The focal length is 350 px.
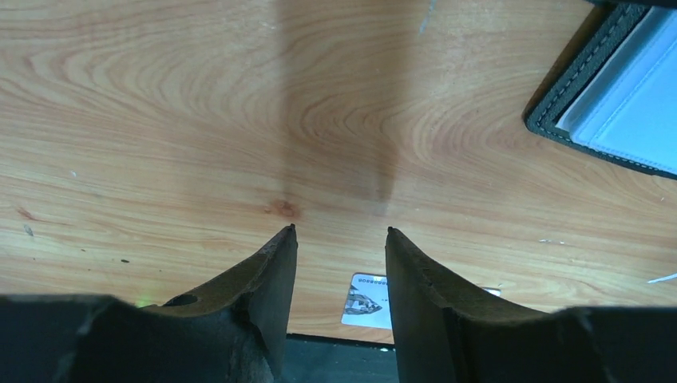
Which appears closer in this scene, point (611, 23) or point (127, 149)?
point (611, 23)

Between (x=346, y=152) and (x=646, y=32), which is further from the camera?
(x=346, y=152)

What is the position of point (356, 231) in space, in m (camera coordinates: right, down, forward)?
(0.006, 0.018, 0.169)

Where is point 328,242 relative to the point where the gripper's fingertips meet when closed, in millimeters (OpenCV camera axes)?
(-7, 7, 26)

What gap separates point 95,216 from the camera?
17.0cm

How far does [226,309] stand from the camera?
0.065 m

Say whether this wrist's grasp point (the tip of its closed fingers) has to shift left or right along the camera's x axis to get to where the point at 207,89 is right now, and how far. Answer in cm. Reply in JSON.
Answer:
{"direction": "left", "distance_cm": 4.8}

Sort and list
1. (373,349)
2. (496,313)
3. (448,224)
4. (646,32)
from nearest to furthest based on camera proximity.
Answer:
(496,313) → (646,32) → (448,224) → (373,349)

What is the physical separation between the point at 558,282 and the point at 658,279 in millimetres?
51

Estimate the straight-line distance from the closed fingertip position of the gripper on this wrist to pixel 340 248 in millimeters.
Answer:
30

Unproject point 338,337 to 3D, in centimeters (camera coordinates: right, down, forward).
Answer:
(-0.5, 10.0, 24.0)

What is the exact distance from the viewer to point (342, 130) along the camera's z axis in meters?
0.133

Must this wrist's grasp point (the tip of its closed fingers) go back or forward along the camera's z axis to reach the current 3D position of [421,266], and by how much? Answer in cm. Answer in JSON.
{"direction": "back", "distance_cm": 4.9}

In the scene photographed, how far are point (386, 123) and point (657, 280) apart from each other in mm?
178

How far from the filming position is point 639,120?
11.3cm

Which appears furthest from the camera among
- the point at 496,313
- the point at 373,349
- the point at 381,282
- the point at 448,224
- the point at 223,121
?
the point at 373,349

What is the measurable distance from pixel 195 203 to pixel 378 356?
0.571ft

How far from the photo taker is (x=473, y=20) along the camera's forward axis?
0.106m

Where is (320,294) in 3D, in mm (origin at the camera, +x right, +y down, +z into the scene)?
(-14, 59, 204)

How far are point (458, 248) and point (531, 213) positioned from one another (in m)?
0.038

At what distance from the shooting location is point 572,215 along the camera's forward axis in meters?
0.157

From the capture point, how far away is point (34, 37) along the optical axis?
11.5 centimetres

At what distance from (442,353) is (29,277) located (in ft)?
0.826

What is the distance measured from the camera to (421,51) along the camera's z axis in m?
0.113

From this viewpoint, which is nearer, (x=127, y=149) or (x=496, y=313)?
(x=496, y=313)

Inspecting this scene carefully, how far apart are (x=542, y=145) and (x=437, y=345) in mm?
101

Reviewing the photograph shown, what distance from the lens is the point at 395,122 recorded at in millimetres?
130
